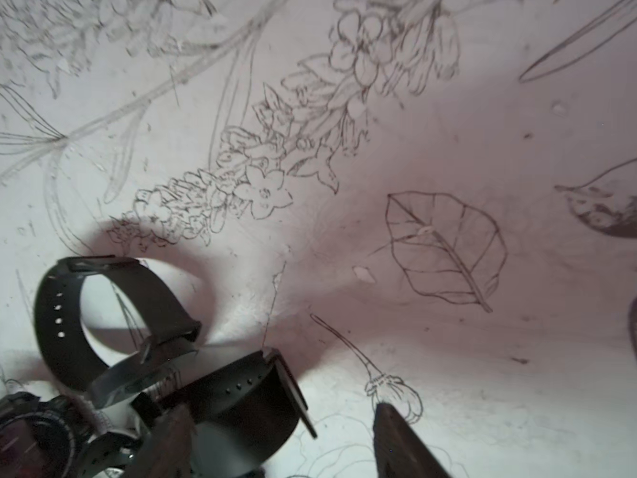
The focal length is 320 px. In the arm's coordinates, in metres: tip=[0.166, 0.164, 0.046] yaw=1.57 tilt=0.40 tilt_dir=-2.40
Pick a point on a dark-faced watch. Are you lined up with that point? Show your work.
Dark-faced watch: at (11, 453)
Going straight down, the gripper lands at: (310, 356)
Error right in the picture ≈ -0.131 m
Error up in the picture ≈ -0.049 m
Picture right, in the arm's axes = (cos(yaw), sin(yaw)) = (cos(1.57), sin(1.57)) = (0.001, 1.000)
Picture up, in the arm's axes = (-sin(yaw), cos(yaw)) = (-1.000, 0.001)
Move = error right · picture right + error up · picture up = -0.131 · (0.001, 1.000) + (-0.049) · (-1.000, 0.001) = (0.049, -0.131) m
Target = tip + move = (0.166, 0.164) + (0.049, -0.131) = (0.215, 0.033) m
Distance to move = √(0.049² + (-0.131)²) = 0.140 m
Lined up (within 0.02 m)? 0.140 ≥ 0.02, so no
